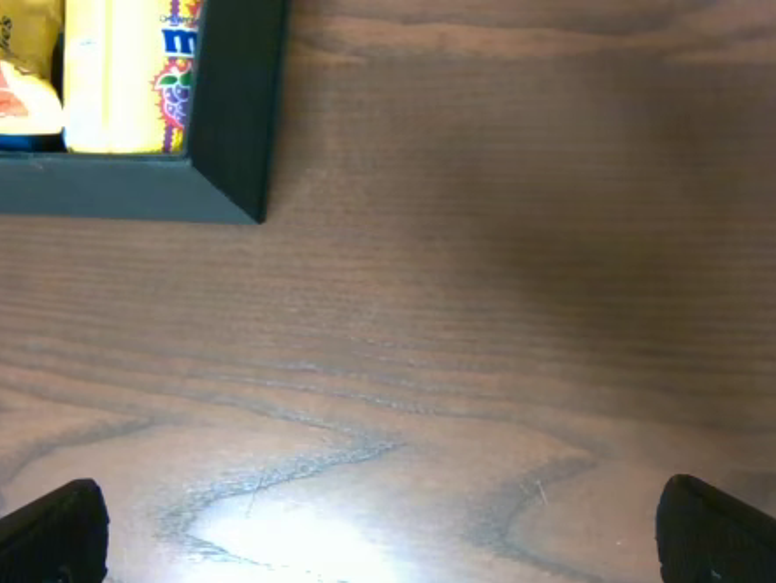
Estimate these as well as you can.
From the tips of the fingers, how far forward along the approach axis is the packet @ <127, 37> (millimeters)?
143 mm
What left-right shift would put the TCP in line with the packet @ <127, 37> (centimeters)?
left by 8.5 cm
